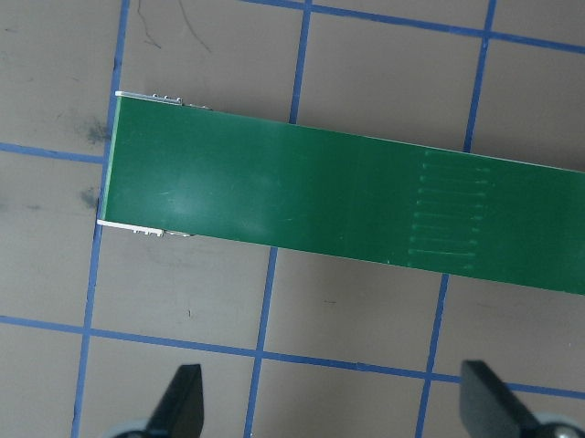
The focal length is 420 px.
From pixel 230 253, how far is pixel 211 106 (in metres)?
0.20

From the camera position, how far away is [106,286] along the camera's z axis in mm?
586

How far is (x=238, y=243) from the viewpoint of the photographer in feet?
1.92

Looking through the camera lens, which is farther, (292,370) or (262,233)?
(292,370)

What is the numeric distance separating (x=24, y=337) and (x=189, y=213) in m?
0.32

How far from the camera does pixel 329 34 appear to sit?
573 mm

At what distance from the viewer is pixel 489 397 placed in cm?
12.3

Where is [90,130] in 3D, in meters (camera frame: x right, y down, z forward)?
(-0.283, -0.118, 0.575)

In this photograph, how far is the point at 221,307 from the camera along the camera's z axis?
1.937ft

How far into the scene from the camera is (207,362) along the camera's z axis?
594 millimetres

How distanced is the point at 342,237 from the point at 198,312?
233 millimetres

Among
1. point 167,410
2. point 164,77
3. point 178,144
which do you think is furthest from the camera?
point 164,77

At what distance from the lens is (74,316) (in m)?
0.59

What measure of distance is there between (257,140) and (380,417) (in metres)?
0.42

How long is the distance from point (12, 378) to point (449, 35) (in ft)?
2.54

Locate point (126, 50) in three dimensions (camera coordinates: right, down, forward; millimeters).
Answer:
(-231, -225, 570)

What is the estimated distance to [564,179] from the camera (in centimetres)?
51.7

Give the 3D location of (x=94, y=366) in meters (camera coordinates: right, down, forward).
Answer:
(-0.285, 0.211, 0.592)

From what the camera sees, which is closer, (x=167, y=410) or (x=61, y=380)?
(x=167, y=410)

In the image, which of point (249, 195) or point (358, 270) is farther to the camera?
point (358, 270)

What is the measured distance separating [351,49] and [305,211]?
0.779 ft

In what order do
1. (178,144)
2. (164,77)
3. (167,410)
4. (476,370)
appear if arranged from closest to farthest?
(167,410) < (476,370) < (178,144) < (164,77)

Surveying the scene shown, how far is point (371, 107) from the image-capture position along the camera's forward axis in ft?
1.90
